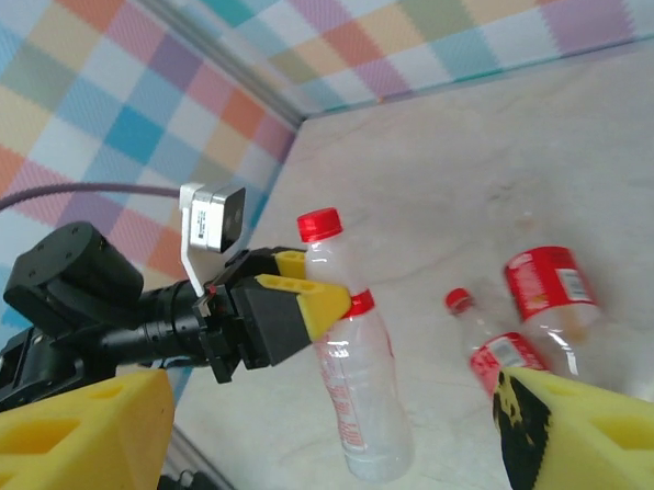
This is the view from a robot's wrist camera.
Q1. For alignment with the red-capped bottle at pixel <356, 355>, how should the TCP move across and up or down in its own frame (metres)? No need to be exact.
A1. right by 0.02 metres, down by 0.14 metres

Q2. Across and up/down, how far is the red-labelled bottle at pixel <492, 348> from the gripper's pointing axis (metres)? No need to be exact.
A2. right by 0.16 metres, down by 0.22 metres

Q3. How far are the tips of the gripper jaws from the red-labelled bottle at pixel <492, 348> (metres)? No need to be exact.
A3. 0.37 metres

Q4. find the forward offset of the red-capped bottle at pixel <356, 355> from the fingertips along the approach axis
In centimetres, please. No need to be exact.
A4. 16 centimetres

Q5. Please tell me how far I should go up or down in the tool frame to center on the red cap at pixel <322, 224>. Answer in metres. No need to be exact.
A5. down by 0.06 metres

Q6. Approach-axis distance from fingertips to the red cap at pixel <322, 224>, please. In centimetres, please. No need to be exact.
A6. 20 centimetres

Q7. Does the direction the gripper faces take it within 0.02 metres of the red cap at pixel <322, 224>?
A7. no

